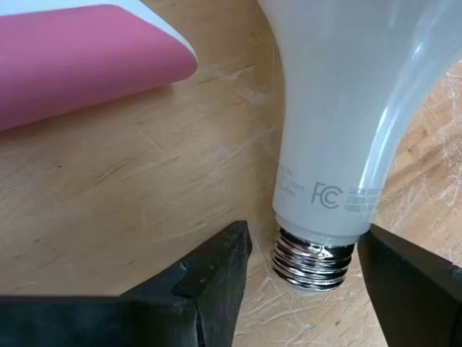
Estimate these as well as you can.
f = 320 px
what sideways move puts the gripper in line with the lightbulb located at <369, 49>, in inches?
right: 0.6in
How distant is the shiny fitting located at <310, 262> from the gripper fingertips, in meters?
0.014m
